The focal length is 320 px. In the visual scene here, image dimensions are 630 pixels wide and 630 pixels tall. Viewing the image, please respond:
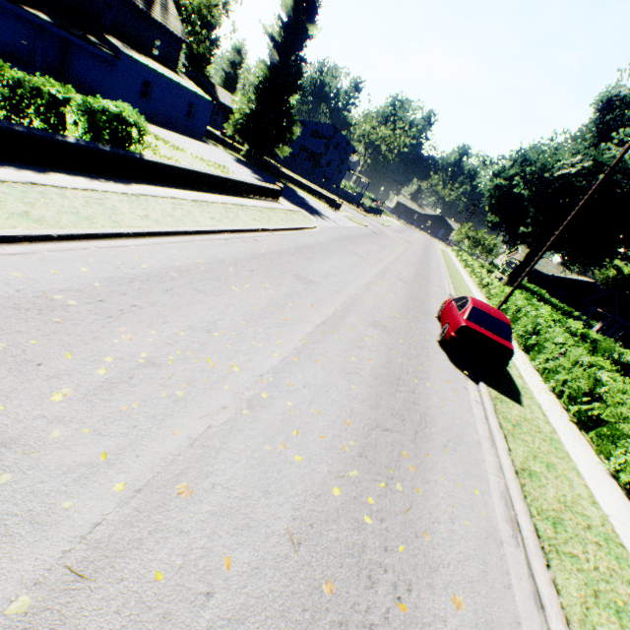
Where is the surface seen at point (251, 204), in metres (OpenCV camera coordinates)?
(-3.03, -5.29, 15.05)

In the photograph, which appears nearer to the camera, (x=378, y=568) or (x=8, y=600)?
(x=8, y=600)

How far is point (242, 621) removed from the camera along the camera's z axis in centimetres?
239

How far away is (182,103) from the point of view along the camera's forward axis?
27.7m

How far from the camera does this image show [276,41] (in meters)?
27.8

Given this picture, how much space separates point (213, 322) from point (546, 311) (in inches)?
948

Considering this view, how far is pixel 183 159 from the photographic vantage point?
1733 cm

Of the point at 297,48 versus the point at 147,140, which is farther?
the point at 297,48

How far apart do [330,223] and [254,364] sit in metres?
18.3

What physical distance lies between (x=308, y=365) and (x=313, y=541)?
2928 mm

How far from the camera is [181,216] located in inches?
360

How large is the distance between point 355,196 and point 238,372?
63668 millimetres

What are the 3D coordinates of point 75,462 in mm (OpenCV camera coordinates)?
(-2106, 1293, 2768)

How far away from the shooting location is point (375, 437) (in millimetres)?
4887

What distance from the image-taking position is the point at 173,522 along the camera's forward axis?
2.72 m

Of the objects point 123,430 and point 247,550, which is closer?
point 247,550

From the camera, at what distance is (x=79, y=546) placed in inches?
91.4

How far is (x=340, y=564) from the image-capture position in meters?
3.06

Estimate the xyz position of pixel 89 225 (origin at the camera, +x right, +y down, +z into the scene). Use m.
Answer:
(-4.45, -1.75, 6.20)

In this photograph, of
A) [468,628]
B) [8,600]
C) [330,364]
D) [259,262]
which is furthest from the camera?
[259,262]

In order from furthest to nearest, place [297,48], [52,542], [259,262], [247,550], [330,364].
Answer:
[297,48], [259,262], [330,364], [247,550], [52,542]

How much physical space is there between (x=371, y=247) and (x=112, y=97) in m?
21.4

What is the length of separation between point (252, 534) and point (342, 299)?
7.28 metres
